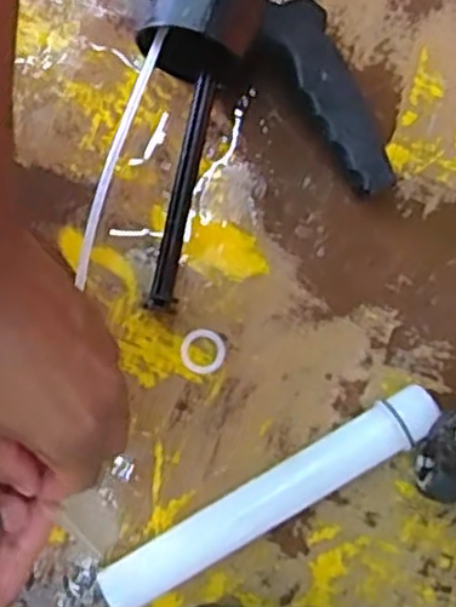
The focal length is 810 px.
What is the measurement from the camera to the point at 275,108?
509 mm

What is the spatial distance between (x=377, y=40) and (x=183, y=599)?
0.369m

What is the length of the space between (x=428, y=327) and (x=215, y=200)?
15.2 cm

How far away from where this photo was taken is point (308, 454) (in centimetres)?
48.3

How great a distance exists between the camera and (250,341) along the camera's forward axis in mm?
501

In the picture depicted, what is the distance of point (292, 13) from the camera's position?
1.612ft

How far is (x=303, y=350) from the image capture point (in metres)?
0.504

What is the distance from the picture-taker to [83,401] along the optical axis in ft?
0.948

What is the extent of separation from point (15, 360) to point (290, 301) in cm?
25.1

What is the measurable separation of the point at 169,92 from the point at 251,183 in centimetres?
7.9

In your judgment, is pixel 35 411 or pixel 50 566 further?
pixel 50 566

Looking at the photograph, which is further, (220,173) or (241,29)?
(220,173)

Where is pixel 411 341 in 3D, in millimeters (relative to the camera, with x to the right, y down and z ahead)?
(111, 22, 510)

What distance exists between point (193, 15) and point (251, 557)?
1.032ft

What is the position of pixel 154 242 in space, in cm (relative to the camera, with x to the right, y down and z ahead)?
(-4.5, -3.7, 49.6)

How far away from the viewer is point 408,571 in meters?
0.494

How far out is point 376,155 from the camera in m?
0.497

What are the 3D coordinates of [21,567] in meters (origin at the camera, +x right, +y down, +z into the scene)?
(-0.089, 0.114, 0.350)

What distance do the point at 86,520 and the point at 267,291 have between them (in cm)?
17.4

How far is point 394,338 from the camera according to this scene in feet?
1.672

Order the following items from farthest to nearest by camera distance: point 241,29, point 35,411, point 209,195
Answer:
point 209,195 > point 241,29 > point 35,411

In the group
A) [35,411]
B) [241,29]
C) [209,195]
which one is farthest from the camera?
[209,195]
